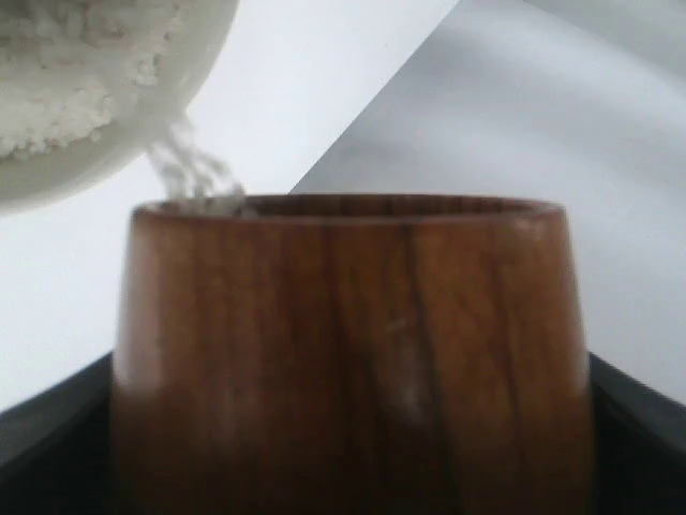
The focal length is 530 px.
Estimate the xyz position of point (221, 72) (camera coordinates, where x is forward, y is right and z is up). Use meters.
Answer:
(0.258, -0.059, 0.080)

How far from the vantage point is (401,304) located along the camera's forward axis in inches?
2.66

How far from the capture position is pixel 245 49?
0.872ft

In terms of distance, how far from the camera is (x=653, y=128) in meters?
0.532

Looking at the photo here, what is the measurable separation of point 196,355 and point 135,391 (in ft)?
0.048

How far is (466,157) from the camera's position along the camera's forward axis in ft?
1.780

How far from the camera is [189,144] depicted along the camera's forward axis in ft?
0.881

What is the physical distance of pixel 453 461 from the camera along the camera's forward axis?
6.7 centimetres

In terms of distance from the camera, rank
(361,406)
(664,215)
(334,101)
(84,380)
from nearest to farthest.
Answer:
(361,406) < (84,380) < (334,101) < (664,215)

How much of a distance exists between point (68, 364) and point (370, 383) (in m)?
0.275

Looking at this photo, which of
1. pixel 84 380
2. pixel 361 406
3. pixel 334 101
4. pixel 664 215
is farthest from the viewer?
pixel 664 215

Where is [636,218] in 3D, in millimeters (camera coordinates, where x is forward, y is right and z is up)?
(500, 276, 17)

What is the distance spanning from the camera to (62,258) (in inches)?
9.35

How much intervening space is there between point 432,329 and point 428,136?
1.666 feet

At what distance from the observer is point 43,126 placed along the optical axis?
0.144 m

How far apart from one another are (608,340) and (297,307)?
18.32 inches

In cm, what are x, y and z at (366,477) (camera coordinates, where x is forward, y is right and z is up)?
(6.5, 0.3, -3.0)

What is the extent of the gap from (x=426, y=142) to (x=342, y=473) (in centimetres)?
51.3

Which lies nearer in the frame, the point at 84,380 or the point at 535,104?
the point at 84,380

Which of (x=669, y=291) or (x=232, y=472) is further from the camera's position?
(x=669, y=291)

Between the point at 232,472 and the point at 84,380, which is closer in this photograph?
the point at 232,472

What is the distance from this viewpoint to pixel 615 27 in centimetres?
58.1

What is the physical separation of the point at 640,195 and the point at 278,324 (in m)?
0.532
